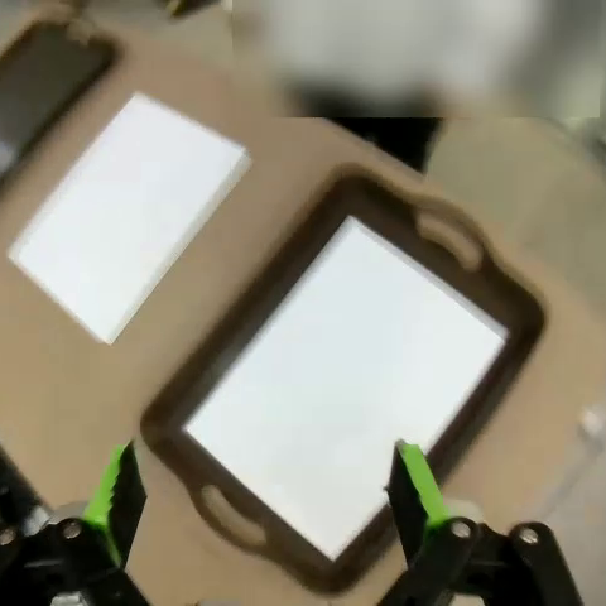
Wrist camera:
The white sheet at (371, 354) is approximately 22 centimeters in width.
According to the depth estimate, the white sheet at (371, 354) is 47 centimeters from the camera.
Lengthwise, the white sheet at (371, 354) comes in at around 30 centimeters.
